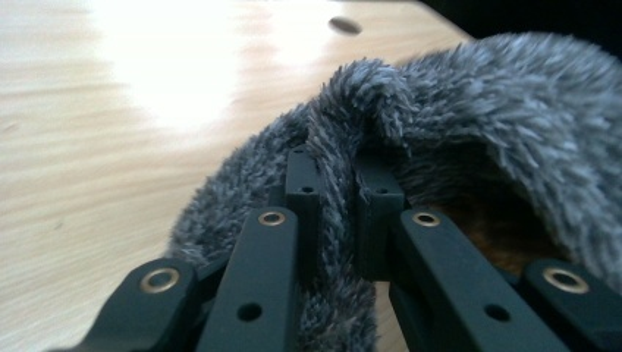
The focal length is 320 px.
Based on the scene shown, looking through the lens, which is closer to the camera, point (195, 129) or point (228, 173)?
point (228, 173)

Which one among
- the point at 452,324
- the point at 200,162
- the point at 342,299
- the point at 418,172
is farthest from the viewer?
the point at 200,162

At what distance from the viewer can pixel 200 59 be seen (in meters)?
0.32

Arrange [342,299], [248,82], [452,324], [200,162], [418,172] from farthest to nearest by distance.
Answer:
[248,82]
[200,162]
[418,172]
[342,299]
[452,324]

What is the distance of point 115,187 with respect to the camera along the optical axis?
0.673 ft

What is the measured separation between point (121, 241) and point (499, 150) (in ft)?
0.64

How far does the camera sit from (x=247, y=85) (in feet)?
1.02

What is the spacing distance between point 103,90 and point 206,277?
253 mm

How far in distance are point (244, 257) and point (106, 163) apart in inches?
7.79

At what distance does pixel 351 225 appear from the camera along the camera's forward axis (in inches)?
3.73

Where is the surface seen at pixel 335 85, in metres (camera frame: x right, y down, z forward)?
(0.009, -0.030, 0.105)

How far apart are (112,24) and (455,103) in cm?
35.8

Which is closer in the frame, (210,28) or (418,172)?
(418,172)

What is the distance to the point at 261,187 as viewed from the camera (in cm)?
11.2

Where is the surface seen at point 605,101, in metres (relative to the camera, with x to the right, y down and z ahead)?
(0.090, -0.022, 0.096)

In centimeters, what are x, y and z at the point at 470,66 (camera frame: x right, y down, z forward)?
(5.4, -3.7, 10.6)

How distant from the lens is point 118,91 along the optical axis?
261mm

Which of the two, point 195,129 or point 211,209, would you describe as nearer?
point 211,209

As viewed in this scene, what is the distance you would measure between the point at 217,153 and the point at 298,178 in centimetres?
17.1

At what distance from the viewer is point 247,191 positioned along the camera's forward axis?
4.39 inches

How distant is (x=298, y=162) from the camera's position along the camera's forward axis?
0.324 feet

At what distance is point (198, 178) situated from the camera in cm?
22.6

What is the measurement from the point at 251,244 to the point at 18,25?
1.187 feet
